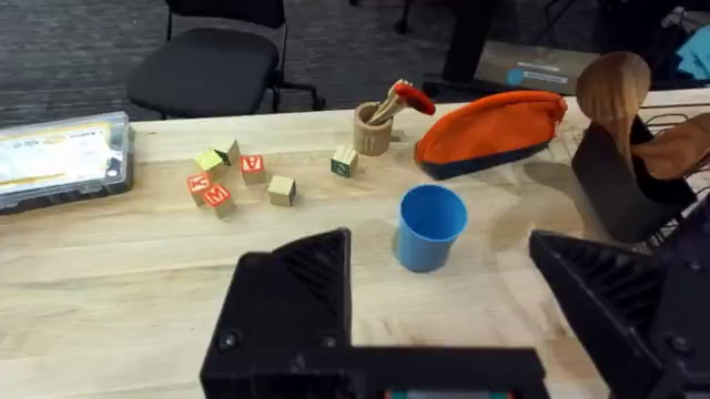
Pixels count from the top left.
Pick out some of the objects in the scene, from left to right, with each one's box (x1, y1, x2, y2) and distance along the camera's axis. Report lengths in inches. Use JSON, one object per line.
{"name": "clear plastic case", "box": [0, 112, 133, 214], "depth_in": 21.9}
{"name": "black office chair", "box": [128, 0, 325, 119], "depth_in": 53.1}
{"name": "wooden alphabet block", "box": [187, 173, 212, 206], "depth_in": 21.7}
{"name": "wooden alphabet block", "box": [195, 150, 226, 181], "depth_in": 22.6}
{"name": "wooden alphabet block", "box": [203, 184, 236, 218], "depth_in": 21.2}
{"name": "wooden alphabet block", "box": [216, 140, 241, 166], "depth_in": 23.6}
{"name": "wooden alphabet block", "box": [240, 155, 267, 185], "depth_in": 22.5}
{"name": "wooden alphabet block", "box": [267, 176, 296, 206], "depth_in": 21.6}
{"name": "wooden alphabet block", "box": [331, 146, 357, 177], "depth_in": 22.9}
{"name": "small wooden cup", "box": [353, 102, 393, 156], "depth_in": 23.7}
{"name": "blue plastic cup", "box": [396, 184, 467, 273], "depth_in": 20.0}
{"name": "orange zipper pouch", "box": [415, 91, 567, 180], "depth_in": 23.1}
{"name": "cardboard box", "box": [476, 41, 599, 95], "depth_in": 76.5}
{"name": "black utensil holder", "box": [571, 116, 697, 243], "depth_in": 18.6}
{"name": "wooden spoon", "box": [576, 52, 651, 173], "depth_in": 17.7}
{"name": "wooden spoon", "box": [631, 113, 710, 180], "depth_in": 15.4}
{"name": "black wire rack", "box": [633, 103, 710, 254], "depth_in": 26.7}

